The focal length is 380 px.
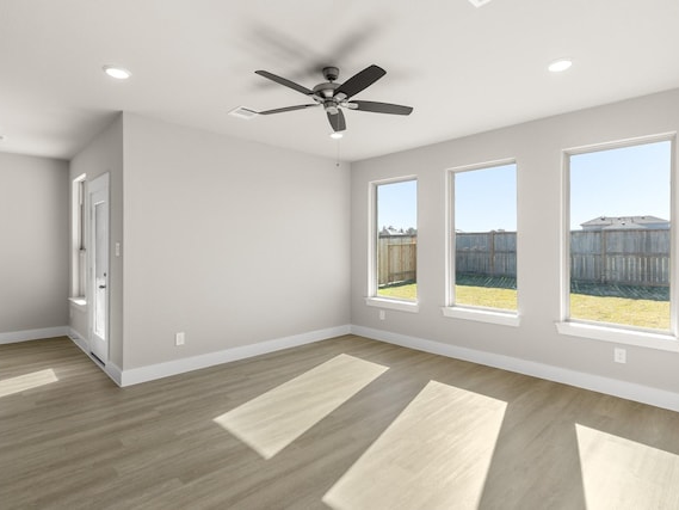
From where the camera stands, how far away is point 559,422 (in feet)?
9.33

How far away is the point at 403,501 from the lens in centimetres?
200

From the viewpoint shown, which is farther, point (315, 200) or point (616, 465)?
point (315, 200)

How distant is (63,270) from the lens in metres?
5.87

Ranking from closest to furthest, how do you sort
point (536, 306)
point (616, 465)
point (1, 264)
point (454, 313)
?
point (616, 465)
point (536, 306)
point (454, 313)
point (1, 264)

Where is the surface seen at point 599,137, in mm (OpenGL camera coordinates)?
(2400, 1078, -3434)

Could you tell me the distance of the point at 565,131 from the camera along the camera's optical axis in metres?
3.65

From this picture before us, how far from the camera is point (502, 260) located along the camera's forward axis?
14.1 ft

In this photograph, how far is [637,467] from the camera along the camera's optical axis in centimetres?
225

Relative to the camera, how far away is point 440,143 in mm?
4706

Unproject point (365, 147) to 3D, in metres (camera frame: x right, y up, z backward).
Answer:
(0.35, 1.40, -4.98)

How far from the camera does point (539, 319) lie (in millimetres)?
3831

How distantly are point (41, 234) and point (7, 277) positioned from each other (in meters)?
0.71

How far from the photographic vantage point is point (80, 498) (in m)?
2.08

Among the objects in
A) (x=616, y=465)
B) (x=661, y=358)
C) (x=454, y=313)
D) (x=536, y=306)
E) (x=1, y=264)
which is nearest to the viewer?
(x=616, y=465)

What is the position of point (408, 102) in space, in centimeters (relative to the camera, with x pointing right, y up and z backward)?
(62, 136, -339)

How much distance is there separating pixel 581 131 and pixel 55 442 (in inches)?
196

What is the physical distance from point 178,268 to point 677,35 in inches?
175

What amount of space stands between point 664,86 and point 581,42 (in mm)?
1233

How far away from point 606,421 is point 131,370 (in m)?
4.15

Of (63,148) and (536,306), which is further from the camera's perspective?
(63,148)

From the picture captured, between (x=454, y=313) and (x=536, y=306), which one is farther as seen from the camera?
(x=454, y=313)

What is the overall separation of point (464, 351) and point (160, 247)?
3547mm
